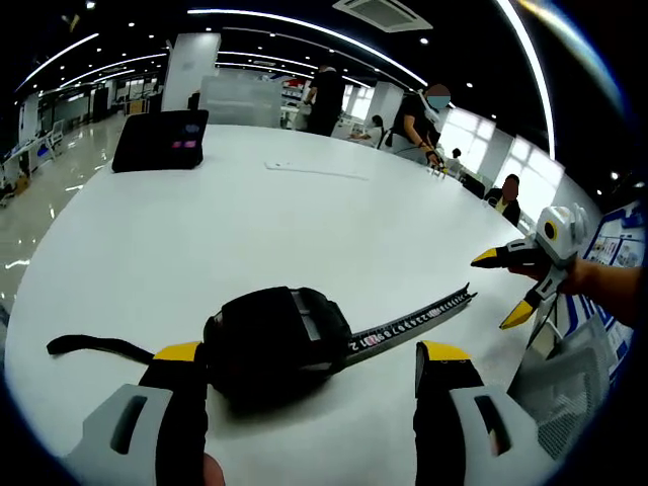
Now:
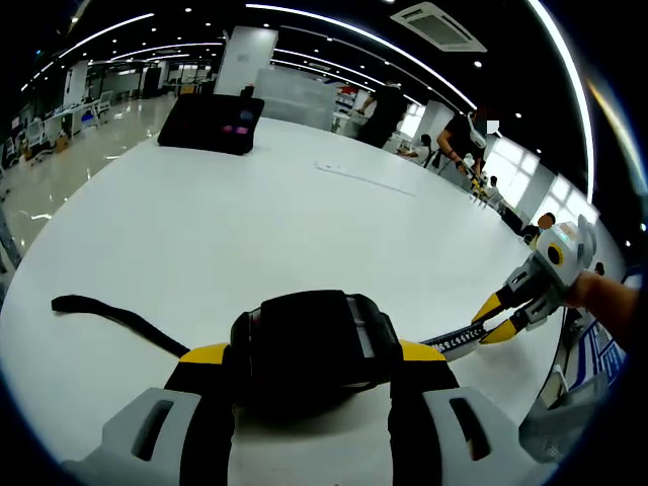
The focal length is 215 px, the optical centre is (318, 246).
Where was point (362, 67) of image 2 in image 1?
[308, 58]
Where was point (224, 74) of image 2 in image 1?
[170, 85]
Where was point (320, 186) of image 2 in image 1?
[272, 186]
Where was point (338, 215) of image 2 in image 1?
[293, 212]
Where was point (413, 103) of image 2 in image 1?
[362, 87]
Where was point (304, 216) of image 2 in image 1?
[259, 219]
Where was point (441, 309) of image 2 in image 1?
[409, 287]
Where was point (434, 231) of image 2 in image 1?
[393, 211]
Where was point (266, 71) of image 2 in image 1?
[211, 77]
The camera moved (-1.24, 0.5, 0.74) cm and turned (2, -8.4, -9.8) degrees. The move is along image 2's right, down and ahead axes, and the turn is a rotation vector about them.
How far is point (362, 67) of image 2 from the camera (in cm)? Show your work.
In image 1: (308, 58)
Lens distortion: too large to triangulate
Estimated depth: about 452.5 cm
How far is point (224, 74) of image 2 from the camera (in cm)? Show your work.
In image 1: (170, 85)
Lens distortion: too large to triangulate
Estimated depth: about 346.7 cm
